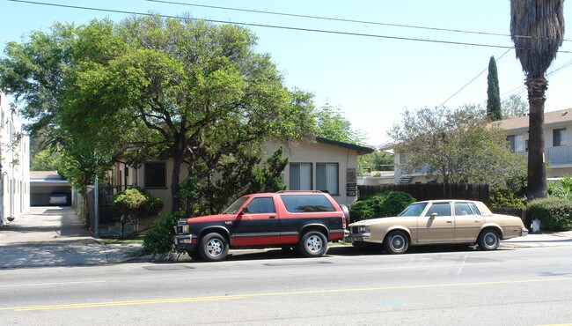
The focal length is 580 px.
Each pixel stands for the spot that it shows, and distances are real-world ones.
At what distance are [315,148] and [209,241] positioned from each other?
9.68 m

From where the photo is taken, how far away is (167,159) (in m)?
23.3

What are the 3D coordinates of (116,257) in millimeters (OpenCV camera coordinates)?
(-4840, 2703, 16656)

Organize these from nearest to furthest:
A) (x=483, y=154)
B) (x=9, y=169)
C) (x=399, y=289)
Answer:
1. (x=399, y=289)
2. (x=483, y=154)
3. (x=9, y=169)

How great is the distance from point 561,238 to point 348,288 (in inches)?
566

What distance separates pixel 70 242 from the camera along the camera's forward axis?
19.9m

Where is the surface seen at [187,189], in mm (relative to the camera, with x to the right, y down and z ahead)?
(-3024, 827, 17969)

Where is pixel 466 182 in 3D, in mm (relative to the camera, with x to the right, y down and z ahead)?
(7401, 810, 23859)

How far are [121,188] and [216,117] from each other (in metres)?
11.5

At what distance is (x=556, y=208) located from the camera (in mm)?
23094

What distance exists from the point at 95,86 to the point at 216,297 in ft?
27.9

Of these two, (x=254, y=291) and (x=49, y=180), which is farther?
(x=49, y=180)

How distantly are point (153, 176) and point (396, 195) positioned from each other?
385 inches

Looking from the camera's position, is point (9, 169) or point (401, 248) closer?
point (401, 248)

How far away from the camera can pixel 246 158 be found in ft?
69.8

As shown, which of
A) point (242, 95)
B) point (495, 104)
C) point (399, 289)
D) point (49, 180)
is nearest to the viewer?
point (399, 289)

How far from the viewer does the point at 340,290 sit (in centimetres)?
1000

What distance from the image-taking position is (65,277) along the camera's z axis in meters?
12.7

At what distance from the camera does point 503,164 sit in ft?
78.0

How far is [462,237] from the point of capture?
17406 millimetres

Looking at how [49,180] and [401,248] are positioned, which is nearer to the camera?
[401,248]

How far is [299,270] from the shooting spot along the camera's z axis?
13.2 meters

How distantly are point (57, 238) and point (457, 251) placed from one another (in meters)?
14.4
